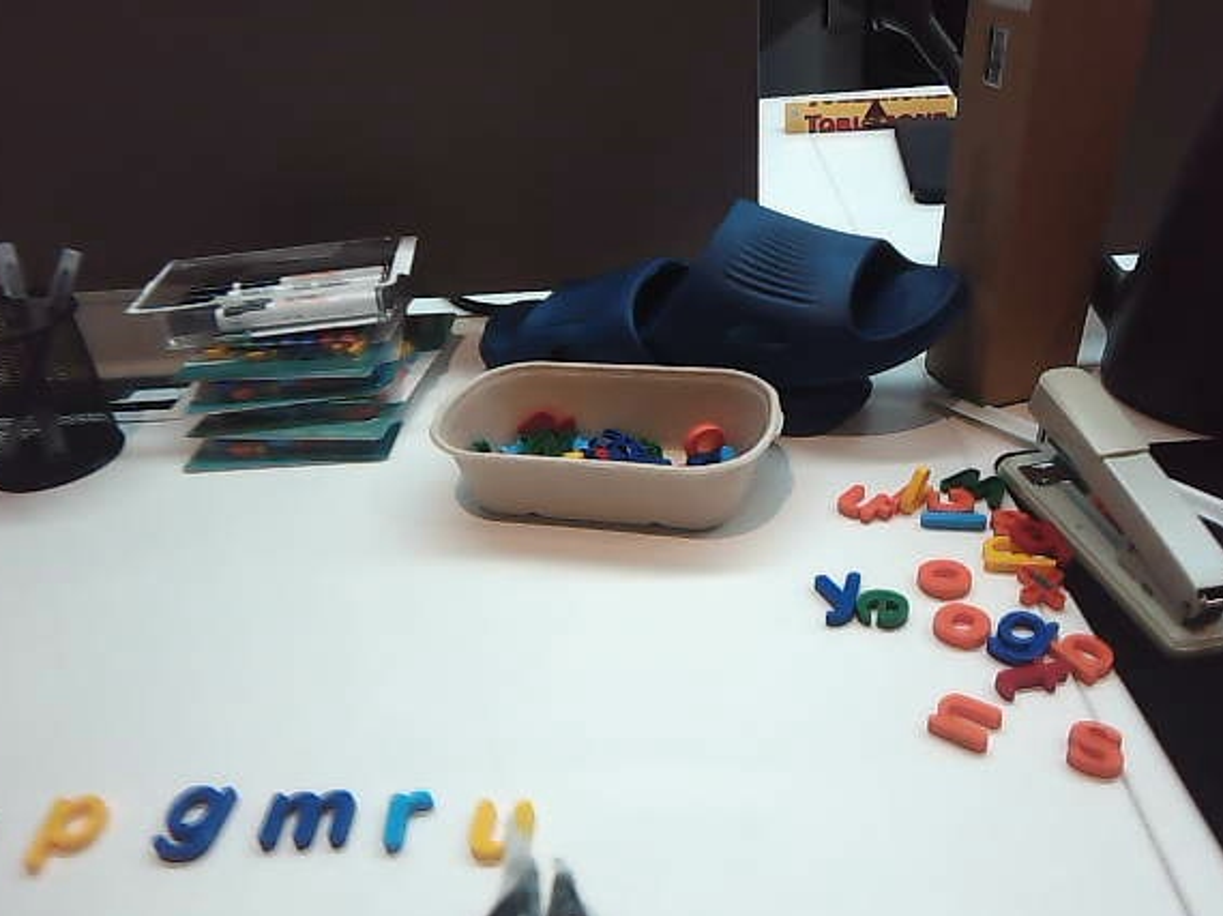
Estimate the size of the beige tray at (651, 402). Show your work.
True span ≈ 18.1 cm
Opposite edges: (432, 428), (761, 453)
Span in the image = √((761 − 432)² + (453 − 428)²) = 330 px
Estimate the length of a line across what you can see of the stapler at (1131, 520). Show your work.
True span ≈ 5.2 cm
Opposite edges: (1081, 561), (1173, 487)
Span in the image = √((1173 − 1081)² + (561 − 487)²) = 118 px
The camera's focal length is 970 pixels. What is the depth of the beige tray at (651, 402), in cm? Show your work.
Distance from the camera = focal length × true span ÷ span in the image = 970 × 18.1 ÷ 330 = 53.2 cm
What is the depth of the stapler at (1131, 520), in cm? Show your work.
Distance from the camera = focal length × true span ÷ span in the image = 970 × 5.2 ÷ 118 = 42.7 cm
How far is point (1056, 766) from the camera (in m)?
0.373
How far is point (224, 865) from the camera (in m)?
0.365
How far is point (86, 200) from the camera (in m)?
0.730
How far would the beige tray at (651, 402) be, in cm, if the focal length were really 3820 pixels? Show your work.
Distance from the camera = focal length × true span ÷ span in the image = 3820 × 18.1 ÷ 330 = 209.5 cm
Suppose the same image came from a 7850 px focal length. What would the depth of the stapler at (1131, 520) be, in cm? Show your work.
Distance from the camera = focal length × true span ÷ span in the image = 7850 × 5.2 ÷ 118 = 345.9 cm
